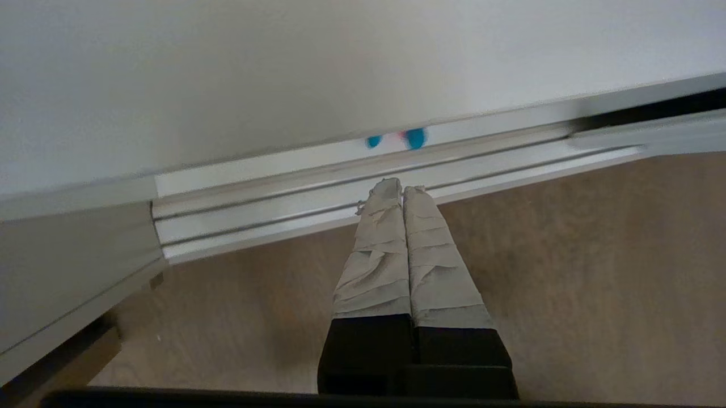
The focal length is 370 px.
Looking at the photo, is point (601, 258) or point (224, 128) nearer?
point (224, 128)

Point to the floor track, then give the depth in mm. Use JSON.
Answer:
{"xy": [317, 199], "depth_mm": 595}

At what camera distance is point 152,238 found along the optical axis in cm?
51.5

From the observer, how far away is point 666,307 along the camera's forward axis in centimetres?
87.9

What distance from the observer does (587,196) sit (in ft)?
2.642

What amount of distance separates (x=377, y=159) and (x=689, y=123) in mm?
427

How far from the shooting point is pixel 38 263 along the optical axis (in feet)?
0.866

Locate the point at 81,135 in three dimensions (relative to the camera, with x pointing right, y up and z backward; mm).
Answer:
(-106, 27, -139)

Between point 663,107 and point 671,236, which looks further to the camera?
point 671,236

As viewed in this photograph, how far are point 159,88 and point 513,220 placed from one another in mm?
736

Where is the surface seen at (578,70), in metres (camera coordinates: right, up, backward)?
(0.113, 0.071, -0.191)

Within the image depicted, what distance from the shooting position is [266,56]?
15.1cm

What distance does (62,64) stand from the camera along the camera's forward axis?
13.3cm

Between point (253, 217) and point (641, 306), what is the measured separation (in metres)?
0.897

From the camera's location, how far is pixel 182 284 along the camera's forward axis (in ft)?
1.982

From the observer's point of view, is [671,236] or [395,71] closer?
[395,71]

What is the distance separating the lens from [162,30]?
140 millimetres

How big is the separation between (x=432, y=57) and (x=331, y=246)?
522 millimetres
